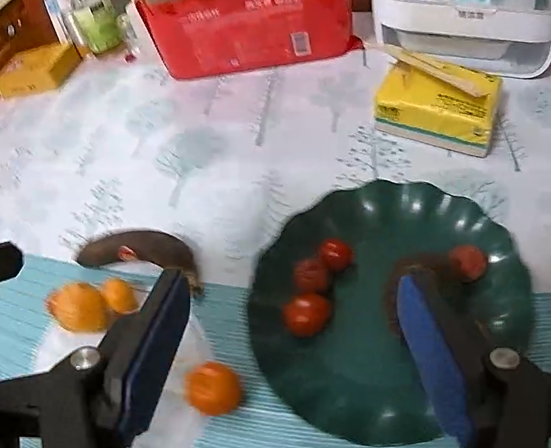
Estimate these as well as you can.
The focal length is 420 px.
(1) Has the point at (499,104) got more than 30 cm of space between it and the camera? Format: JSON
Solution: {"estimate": true}
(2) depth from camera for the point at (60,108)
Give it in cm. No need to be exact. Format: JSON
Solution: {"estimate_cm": 63}
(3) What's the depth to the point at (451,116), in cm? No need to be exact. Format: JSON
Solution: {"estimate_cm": 39}
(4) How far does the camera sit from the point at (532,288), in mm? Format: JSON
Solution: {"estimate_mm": 317}
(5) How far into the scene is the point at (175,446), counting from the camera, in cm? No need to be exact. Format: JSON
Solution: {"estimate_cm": 31}
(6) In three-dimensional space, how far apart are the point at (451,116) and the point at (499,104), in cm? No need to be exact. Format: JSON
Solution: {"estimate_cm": 12}
